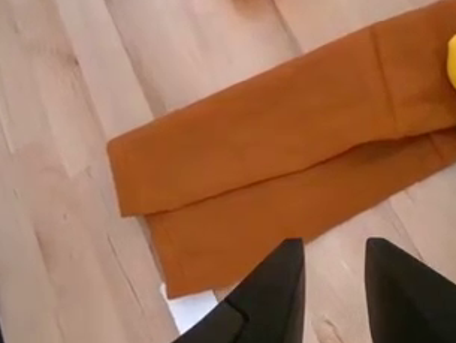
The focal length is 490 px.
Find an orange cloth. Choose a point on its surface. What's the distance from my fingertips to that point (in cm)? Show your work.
Where the fingertips would meet: pixel (342, 258), depth: about 10.9 cm
Orange cloth: pixel (244, 172), depth: about 37.9 cm
Forward = object depth - fingertip depth = 37.9 - 10.9 = 27.0 cm
Right of the fingertips: about -5.0 cm
Down from the fingertips: about -2.1 cm
Total distance = sqrt(forward^2 + right^2 + down^2) = sqrt(27.0^2 + (-5.0)^2 + (-2.1)^2) = 27.5 cm
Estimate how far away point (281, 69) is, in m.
0.388
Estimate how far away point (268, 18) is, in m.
0.415
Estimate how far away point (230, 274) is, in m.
0.364
